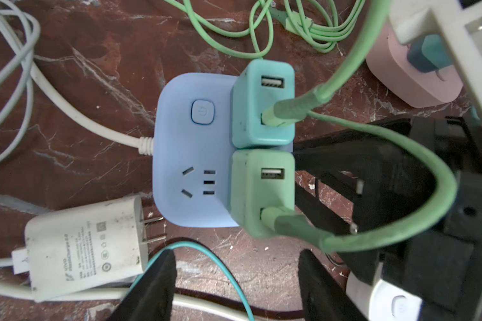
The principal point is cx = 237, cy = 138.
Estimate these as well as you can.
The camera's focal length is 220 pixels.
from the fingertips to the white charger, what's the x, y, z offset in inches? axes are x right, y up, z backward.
(-3.5, -0.4, -1.4)
